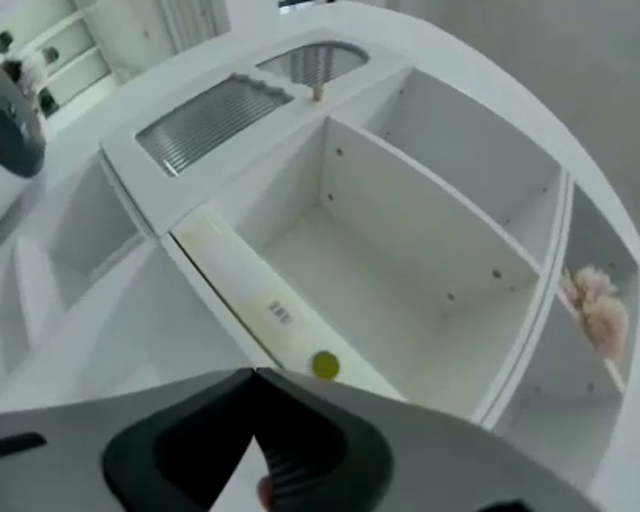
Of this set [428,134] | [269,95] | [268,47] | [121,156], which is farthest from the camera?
[428,134]

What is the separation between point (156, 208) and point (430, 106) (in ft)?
1.94

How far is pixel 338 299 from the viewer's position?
0.47m

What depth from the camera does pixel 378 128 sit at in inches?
20.64

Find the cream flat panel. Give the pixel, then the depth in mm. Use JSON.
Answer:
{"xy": [246, 280], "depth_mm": 226}

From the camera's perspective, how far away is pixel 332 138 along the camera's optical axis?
1.234ft

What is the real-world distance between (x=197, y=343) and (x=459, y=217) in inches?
18.82

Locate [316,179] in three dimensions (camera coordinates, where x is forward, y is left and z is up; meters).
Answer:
(0.463, 0.003, 0.150)

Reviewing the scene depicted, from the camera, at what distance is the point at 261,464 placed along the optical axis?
1.077ft

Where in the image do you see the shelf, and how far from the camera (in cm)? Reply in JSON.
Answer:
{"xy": [389, 270], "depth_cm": 49.8}

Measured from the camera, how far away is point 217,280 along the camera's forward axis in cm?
22.5

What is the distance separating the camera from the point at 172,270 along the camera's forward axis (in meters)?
0.29

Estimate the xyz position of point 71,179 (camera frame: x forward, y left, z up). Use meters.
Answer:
(0.268, 0.438, 0.147)

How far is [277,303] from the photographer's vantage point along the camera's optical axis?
0.22m

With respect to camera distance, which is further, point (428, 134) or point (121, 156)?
point (428, 134)

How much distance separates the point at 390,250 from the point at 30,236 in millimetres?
717

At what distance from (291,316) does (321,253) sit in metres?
0.29

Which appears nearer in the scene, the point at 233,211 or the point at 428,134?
the point at 233,211

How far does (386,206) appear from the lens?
1.331 ft
